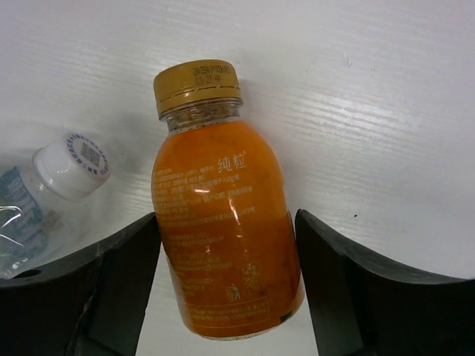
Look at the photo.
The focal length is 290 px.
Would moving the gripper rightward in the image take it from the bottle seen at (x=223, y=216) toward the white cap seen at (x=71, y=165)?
no
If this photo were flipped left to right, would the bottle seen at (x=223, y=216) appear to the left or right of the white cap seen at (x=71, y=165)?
left
